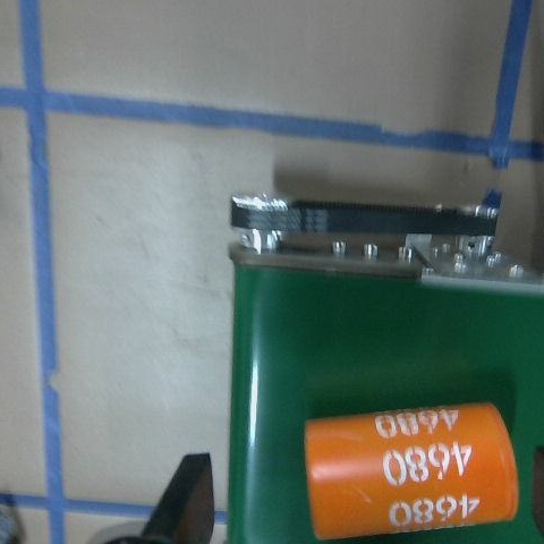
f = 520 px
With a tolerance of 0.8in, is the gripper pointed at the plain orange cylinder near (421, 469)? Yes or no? No
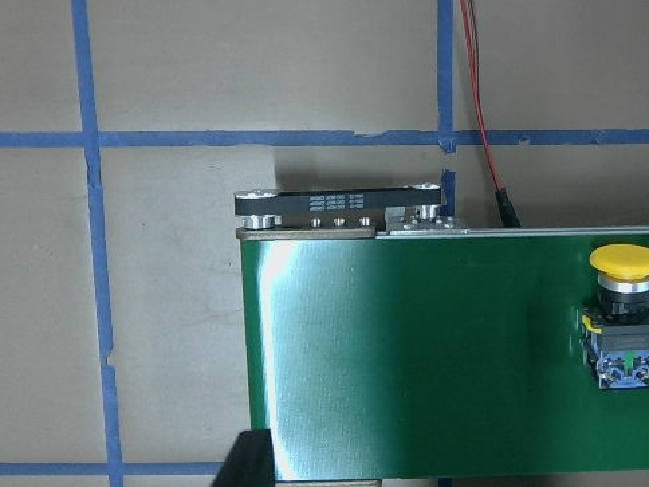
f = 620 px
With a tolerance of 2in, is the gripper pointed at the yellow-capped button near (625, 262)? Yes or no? No
